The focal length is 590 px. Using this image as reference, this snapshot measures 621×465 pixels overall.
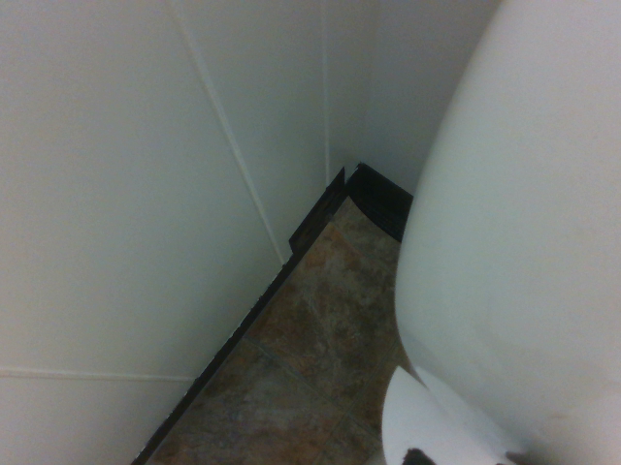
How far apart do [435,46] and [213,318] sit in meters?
0.334

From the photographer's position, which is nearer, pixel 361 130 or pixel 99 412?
pixel 99 412

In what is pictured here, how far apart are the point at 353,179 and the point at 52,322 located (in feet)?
1.577

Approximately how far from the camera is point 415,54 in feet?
1.567

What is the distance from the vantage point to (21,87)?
8.21 inches

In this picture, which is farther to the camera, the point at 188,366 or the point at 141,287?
the point at 188,366

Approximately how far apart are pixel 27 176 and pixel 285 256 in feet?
1.551

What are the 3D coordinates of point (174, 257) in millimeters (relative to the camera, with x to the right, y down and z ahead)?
(-97, 22, 415)

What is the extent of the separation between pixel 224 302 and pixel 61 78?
0.398m

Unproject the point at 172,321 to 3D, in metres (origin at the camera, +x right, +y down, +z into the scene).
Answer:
(-0.118, 0.080, 0.496)

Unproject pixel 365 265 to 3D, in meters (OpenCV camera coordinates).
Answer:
(0.072, 0.054, 0.799)

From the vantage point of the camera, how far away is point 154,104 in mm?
283

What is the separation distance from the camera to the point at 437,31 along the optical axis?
43.8cm

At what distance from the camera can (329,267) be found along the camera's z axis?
0.794 meters

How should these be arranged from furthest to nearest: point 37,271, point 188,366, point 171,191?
point 188,366 > point 171,191 > point 37,271

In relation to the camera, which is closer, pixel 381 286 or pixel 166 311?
pixel 166 311

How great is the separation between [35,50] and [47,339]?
188 mm

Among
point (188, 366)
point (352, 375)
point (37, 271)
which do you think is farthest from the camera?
point (352, 375)

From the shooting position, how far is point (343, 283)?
0.794 m

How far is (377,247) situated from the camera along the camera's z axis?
80.3 centimetres

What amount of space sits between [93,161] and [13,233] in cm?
4.6

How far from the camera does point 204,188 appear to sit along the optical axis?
1.276 ft

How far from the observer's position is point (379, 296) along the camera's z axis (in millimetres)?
793
